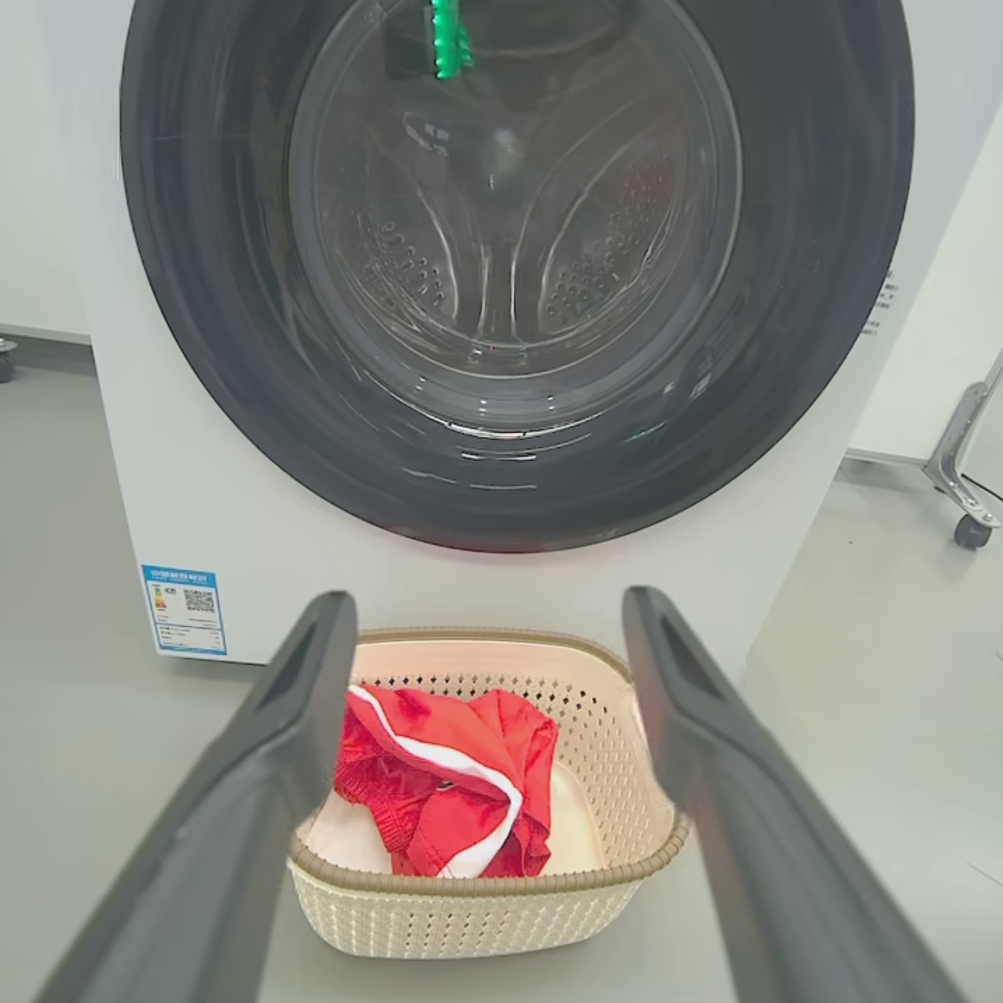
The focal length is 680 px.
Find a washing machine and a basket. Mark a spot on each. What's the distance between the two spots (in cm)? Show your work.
Washing machine: pixel (506, 242), depth ≈ 41.7 cm
Basket: pixel (382, 917), depth ≈ 37.2 cm
Difference in the image plane ≈ 39.7 cm
Depth difference = 41.7 - 37.2 = 4.5 cm
Distance = √(difference in the image plane² + depth difference²) = √(39.7² + 4.5²) = 40.0 cm
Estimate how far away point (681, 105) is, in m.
0.363
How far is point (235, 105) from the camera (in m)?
0.364
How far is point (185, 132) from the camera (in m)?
0.352
